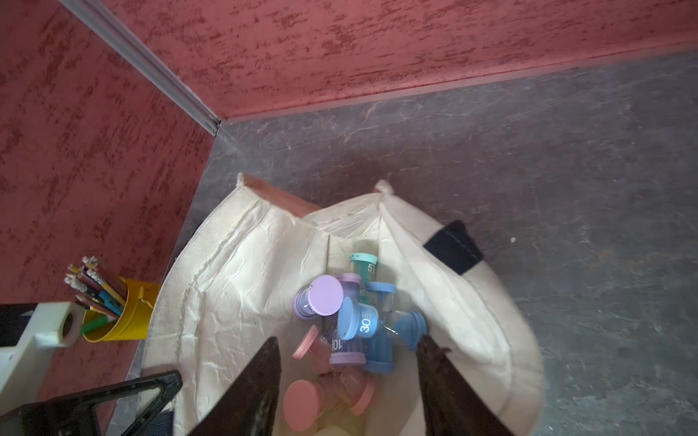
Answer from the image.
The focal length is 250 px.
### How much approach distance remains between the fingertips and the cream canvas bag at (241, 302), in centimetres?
15.2 cm

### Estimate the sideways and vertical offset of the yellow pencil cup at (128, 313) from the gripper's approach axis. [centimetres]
left: 33.6 cm and down: 20.7 cm

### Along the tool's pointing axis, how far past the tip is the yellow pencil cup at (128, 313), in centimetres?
20.7 cm

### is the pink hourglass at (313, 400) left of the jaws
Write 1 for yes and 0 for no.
1

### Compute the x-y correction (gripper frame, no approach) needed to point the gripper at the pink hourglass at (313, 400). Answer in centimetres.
left: 3.5 cm and down: 19.6 cm

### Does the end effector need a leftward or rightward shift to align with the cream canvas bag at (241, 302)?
left

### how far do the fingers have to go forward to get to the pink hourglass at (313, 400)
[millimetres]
89 mm

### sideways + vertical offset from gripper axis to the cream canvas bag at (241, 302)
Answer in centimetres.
left: 12.4 cm and down: 12.8 cm

